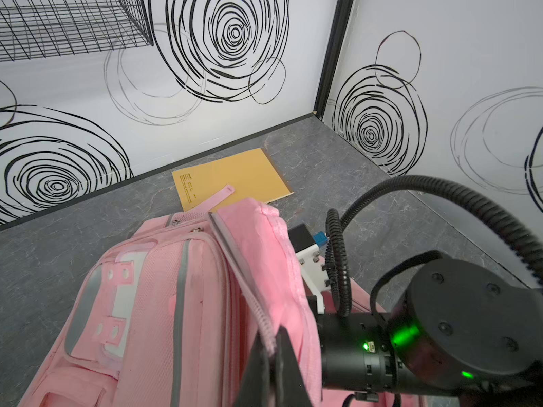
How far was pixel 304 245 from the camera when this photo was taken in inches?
9.41

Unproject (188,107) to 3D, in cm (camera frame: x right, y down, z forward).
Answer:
(-20.4, -22.1, 56.7)

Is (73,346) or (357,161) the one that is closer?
(73,346)

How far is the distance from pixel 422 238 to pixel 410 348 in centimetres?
45.0

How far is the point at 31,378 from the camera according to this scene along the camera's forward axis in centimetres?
32.2

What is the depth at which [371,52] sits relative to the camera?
60.8cm

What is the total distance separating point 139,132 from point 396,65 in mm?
641

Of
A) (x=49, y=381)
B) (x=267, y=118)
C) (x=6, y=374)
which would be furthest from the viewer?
(x=267, y=118)

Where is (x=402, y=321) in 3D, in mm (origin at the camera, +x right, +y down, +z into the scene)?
(83, 69, 142)

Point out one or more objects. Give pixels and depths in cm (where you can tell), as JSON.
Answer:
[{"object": "bag", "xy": [146, 299]}, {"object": "pink strap", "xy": [221, 192], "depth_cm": 54.0}]

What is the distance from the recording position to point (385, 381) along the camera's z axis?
171 millimetres

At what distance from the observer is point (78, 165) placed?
0.508 m

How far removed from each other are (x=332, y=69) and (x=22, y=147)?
2.534 ft

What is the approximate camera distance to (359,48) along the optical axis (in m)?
0.630

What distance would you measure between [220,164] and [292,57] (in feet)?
1.139

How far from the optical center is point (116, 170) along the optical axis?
560 mm

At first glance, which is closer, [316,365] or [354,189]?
[316,365]

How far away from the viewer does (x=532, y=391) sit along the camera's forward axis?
0.385 ft
